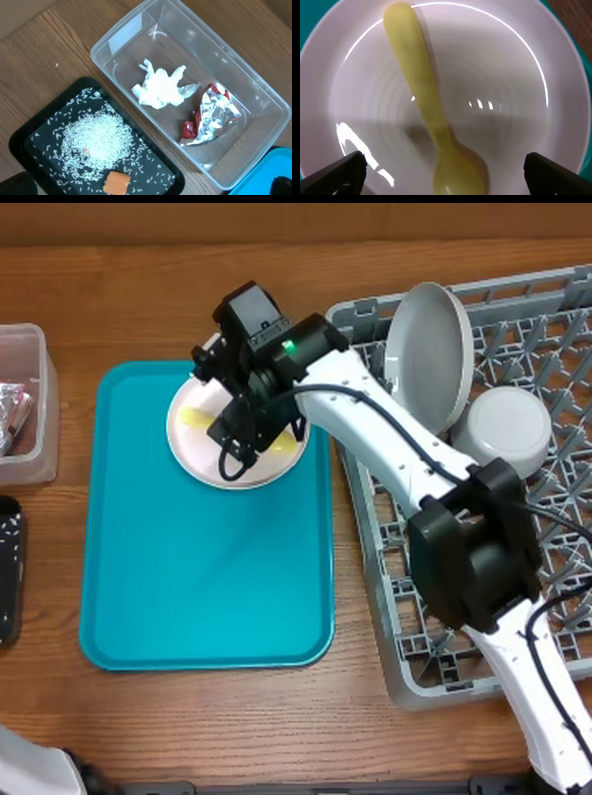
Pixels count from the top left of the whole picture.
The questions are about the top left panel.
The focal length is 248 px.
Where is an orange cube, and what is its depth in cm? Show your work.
Pixel: (116, 183)
Edge pixels: (113, 194), (119, 172)
Size in pixels = √((119 - 113)² + (194 - 172)²) = 23 px
Real size ≈ 3.8 cm
Depth = focal length × real size / size in pixels = 248 × 3.8 / 23 = 41.0 cm
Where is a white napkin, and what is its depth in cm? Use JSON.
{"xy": [164, 88], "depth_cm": 45.8}
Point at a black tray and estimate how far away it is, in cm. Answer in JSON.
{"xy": [32, 151], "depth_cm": 44.8}
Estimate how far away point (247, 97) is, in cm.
48.0
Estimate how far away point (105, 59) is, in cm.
46.2
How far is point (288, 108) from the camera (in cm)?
41.2
